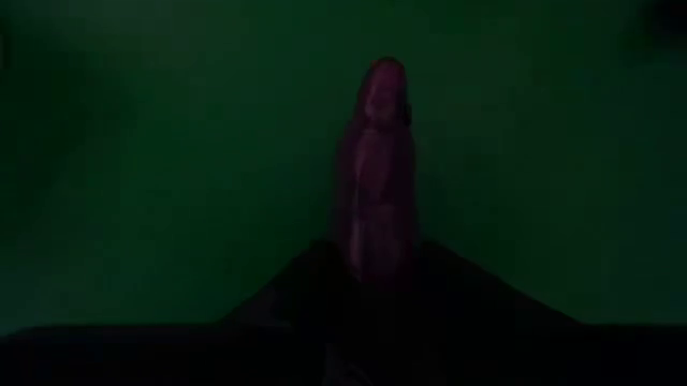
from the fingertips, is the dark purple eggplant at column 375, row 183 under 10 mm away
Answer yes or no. No.
